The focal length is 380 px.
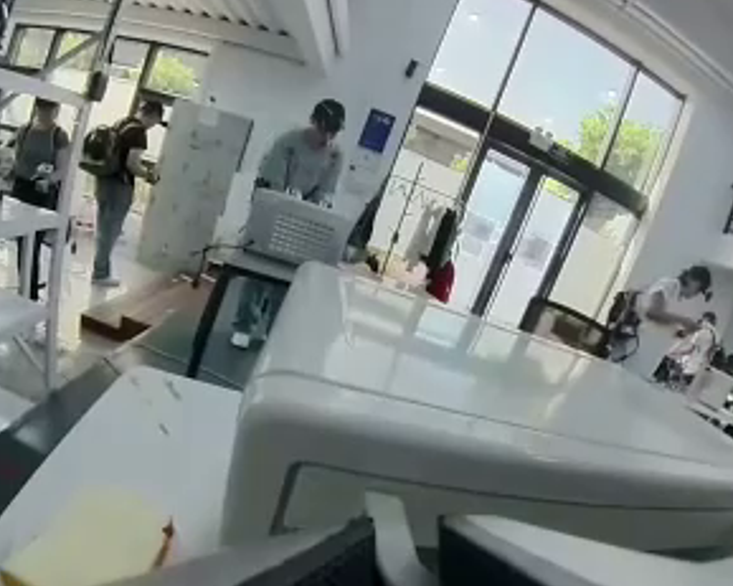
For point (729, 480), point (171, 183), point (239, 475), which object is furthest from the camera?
point (171, 183)

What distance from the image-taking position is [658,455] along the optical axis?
0.164 meters

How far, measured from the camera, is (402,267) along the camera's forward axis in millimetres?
4579

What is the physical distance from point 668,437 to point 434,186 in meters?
4.677

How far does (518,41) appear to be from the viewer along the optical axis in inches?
166.21

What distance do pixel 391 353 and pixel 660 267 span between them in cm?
587.8

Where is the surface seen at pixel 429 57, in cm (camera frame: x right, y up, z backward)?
(70.3, 281.1, -413.9)

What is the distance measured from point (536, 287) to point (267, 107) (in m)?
4.093

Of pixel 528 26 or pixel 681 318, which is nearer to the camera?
pixel 681 318

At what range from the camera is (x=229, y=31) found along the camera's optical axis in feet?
13.196

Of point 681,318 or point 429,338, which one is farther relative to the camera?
point 681,318

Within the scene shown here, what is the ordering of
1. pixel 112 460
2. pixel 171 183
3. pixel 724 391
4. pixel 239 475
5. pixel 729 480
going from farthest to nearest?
pixel 171 183, pixel 724 391, pixel 112 460, pixel 729 480, pixel 239 475

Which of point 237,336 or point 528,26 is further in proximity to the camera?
point 528,26

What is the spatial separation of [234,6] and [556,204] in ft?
14.788

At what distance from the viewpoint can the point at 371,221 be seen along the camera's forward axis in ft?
14.701

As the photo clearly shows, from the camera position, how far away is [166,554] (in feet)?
0.900

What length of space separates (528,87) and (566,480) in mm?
5397

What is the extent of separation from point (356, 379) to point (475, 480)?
0.060 metres

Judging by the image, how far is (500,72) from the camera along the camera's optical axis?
4319 mm

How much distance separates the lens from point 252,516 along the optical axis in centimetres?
12.0

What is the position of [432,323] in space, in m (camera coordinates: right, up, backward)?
(0.047, -0.022, -0.269)

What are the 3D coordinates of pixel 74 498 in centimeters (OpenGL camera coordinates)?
(-27.2, -18.1, -27.8)

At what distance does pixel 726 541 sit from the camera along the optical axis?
0.583ft
